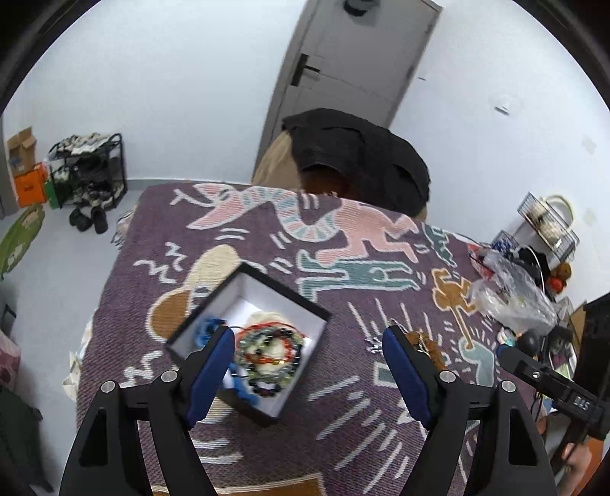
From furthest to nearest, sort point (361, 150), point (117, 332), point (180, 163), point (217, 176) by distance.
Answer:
point (217, 176), point (180, 163), point (361, 150), point (117, 332)

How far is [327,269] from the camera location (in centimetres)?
35.0

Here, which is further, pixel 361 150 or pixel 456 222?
pixel 456 222

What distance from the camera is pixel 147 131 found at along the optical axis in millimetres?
1122

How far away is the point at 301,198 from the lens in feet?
1.352

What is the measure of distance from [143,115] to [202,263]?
1550mm

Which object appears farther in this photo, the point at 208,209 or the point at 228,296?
the point at 208,209

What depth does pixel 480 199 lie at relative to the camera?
2.857 feet

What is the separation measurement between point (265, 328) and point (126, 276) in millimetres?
185

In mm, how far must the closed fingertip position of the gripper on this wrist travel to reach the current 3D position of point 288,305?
111

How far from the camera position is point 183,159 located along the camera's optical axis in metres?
1.385

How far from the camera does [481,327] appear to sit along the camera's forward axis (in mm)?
371

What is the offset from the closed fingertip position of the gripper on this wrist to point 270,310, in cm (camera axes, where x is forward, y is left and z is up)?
(12.8, 4.0, -1.6)

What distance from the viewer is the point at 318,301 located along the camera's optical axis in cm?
30.3

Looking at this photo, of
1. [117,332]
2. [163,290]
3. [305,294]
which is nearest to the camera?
[117,332]

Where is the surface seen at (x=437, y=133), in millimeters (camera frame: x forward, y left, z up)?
(1087, -782, 789)

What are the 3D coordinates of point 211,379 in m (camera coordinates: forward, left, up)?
(0.079, 0.038, -0.045)

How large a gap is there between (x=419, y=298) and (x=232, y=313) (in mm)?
302

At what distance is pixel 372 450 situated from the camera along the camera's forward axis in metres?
0.183

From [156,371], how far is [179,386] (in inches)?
6.35

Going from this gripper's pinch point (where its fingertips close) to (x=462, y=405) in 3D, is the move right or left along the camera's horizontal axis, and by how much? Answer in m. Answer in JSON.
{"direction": "right", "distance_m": 0.052}

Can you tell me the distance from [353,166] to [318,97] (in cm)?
107.8

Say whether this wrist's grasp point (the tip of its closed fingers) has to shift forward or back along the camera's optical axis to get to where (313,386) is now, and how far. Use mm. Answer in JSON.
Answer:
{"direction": "forward", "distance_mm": 92}

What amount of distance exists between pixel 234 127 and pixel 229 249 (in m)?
1.397

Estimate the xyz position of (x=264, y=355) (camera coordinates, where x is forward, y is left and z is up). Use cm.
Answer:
(22.0, 4.3, -9.0)

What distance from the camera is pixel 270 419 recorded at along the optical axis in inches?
5.64

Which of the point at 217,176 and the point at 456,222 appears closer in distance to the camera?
the point at 456,222
